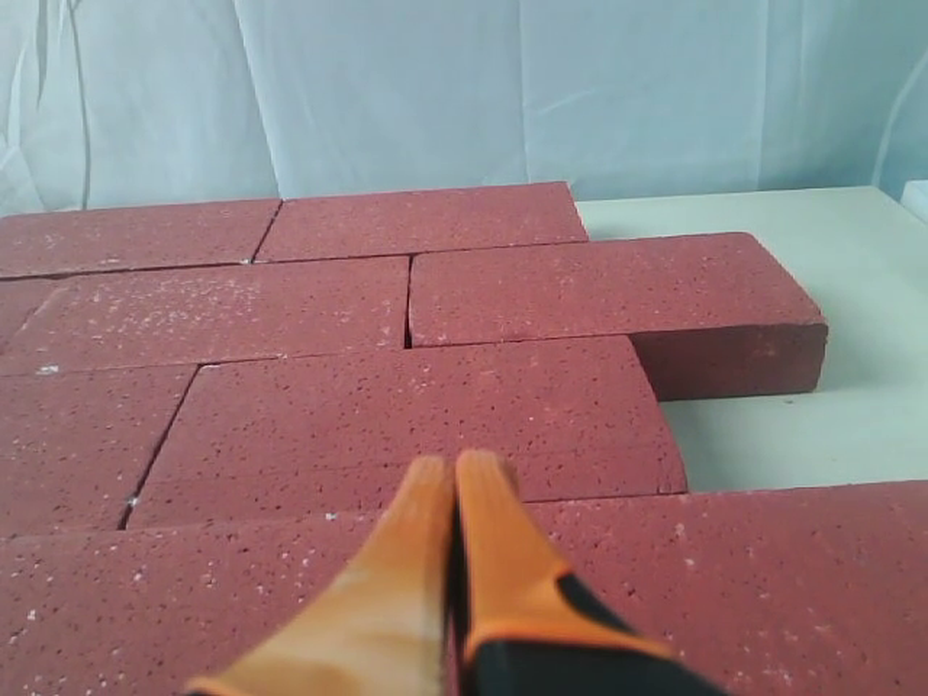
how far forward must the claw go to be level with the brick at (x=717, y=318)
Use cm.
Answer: Ignoring sideways offset, the brick at (x=717, y=318) is ahead of the fingertips along the gripper's axis by 27.3 cm.
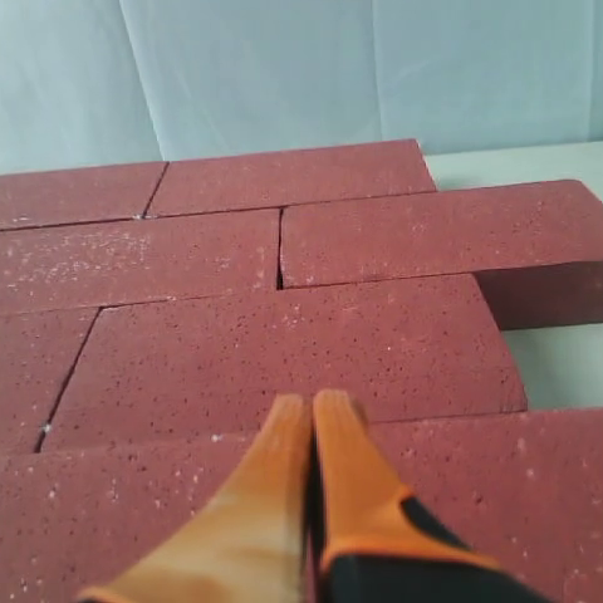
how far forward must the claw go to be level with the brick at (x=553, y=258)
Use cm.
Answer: Ignoring sideways offset, the brick at (x=553, y=258) is ahead of the fingertips along the gripper's axis by 26.9 cm.
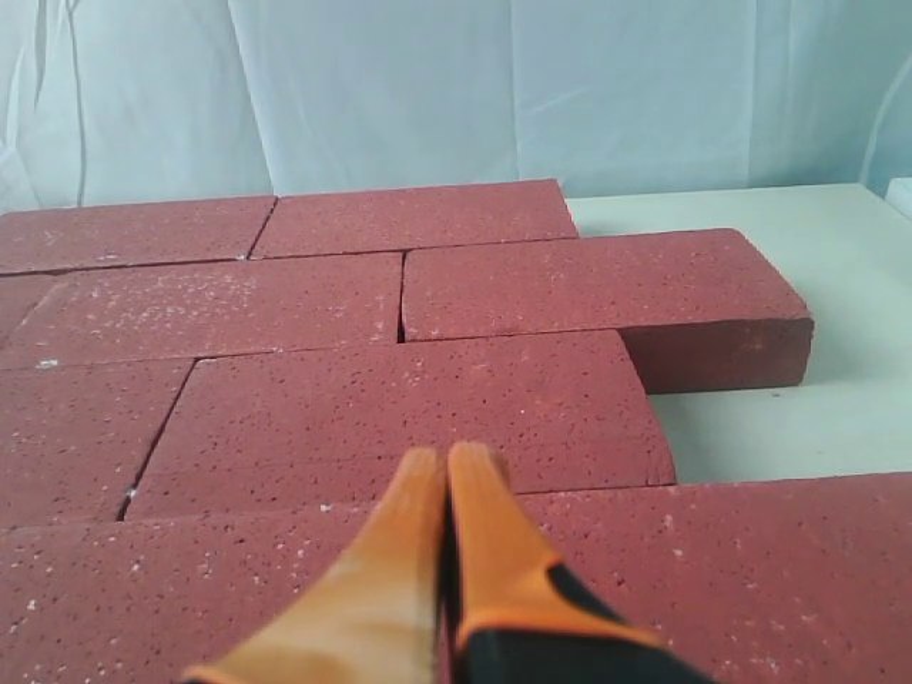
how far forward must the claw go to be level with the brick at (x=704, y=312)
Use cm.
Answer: Ignoring sideways offset, the brick at (x=704, y=312) is ahead of the fingertips along the gripper's axis by 27.3 cm.
